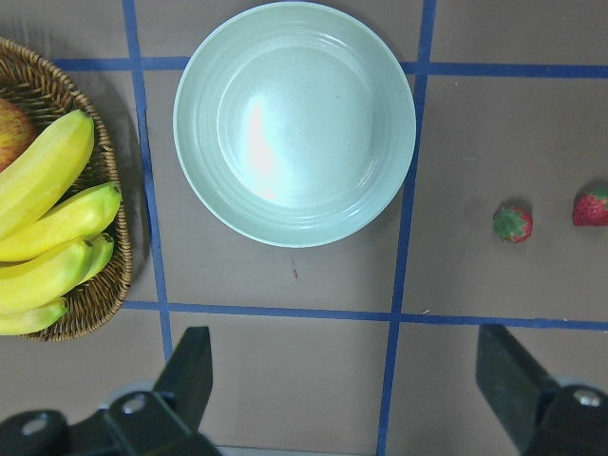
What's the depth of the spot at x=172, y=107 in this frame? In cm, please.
38.3
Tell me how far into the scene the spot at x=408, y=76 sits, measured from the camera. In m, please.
0.363
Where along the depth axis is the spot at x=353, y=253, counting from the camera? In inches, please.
16.7
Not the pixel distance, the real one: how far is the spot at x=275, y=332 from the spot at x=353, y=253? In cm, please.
12.2
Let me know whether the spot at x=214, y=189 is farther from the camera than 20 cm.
Yes.
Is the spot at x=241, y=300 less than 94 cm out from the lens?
Yes.
